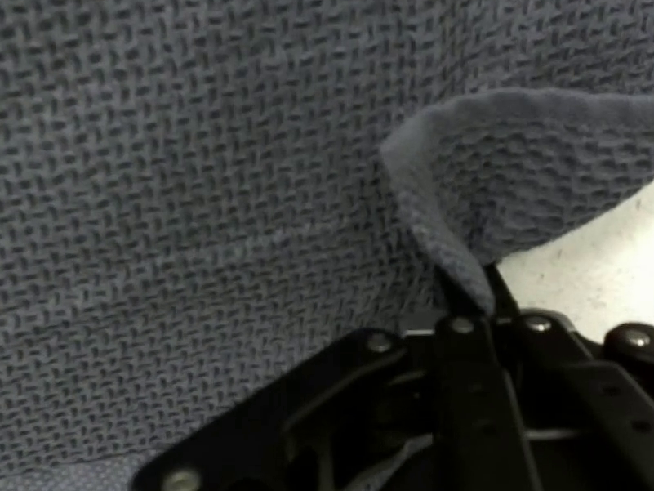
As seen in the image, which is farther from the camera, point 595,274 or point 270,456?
point 595,274

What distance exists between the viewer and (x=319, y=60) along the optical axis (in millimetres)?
137

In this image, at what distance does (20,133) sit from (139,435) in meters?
0.093

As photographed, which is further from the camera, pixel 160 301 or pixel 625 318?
pixel 625 318

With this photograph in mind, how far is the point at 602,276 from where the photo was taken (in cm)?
18.2

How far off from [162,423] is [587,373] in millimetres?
126

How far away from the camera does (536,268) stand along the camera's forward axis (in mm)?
178

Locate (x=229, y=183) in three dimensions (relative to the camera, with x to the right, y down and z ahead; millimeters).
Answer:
(-24, -15, 149)

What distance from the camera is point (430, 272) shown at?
16.2 centimetres

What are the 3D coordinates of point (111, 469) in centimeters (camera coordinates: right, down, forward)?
(-6.5, 6.7, 18.5)

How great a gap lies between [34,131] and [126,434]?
9.2 cm

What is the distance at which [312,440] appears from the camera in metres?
0.102

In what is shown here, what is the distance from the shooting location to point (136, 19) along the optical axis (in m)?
0.129

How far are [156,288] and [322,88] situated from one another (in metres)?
0.069

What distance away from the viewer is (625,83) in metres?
0.142

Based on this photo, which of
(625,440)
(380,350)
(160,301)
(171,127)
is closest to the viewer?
(625,440)

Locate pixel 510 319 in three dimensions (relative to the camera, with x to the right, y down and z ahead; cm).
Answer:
(4.0, 1.6, 12.9)

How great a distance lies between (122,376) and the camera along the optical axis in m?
0.173

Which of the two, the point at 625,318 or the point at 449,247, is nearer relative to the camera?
the point at 449,247

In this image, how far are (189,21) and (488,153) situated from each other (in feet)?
0.249

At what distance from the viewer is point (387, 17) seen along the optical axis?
133mm

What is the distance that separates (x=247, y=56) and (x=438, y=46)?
44mm

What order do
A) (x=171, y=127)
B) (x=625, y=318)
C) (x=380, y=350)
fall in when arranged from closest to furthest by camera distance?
(x=380, y=350) → (x=171, y=127) → (x=625, y=318)
